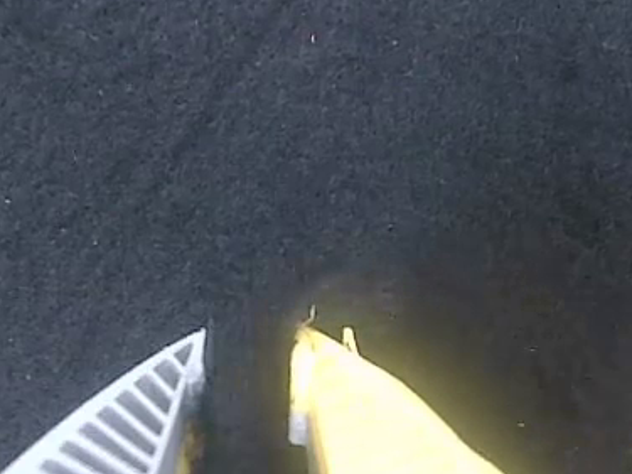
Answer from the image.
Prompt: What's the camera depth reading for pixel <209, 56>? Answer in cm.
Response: 16 cm

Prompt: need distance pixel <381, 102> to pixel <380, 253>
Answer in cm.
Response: 3 cm

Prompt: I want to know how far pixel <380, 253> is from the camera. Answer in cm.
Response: 17 cm

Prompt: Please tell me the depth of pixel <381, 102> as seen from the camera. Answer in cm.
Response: 17 cm

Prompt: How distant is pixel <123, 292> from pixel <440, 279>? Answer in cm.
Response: 7 cm

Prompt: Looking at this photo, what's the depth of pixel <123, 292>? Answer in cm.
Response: 15 cm

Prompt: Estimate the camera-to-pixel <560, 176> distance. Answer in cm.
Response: 18 cm

